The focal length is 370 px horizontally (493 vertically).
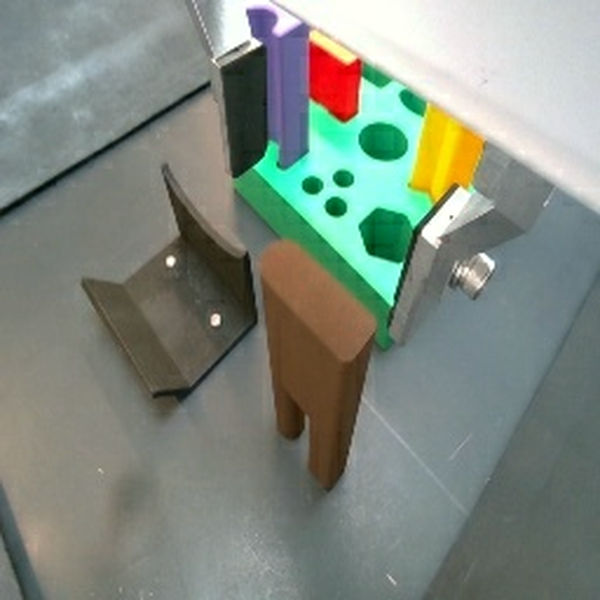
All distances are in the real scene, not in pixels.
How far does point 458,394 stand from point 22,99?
530 millimetres

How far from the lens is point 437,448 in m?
0.293

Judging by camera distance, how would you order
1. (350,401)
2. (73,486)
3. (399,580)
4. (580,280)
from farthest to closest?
1. (580,280)
2. (73,486)
3. (399,580)
4. (350,401)

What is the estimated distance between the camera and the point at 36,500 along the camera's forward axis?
0.281 meters

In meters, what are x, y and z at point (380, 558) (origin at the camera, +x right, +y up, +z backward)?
(0.062, -0.137, -0.259)

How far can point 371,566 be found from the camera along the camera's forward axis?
10.13 inches

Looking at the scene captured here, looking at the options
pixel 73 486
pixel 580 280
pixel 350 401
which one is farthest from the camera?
pixel 580 280

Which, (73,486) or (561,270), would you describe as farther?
(561,270)

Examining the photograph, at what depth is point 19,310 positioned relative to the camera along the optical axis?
1.187ft

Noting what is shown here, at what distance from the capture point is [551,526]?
0.225 metres

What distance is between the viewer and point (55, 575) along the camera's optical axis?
0.848 feet

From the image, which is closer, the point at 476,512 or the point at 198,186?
the point at 476,512

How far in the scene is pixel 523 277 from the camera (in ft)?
1.202

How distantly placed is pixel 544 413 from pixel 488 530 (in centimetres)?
9.0

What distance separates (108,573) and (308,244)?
25.6 centimetres

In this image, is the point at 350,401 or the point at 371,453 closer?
the point at 350,401

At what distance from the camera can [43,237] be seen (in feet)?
1.331

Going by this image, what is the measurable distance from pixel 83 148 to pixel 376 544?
0.465 metres

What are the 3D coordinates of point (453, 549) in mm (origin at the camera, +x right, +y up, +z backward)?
(111, -129, -252)

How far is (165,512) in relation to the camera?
0.906ft

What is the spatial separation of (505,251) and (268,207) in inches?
9.89

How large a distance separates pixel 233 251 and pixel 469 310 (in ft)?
0.746

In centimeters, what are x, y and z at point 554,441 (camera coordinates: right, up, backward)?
(18.9, -7.6, -26.2)
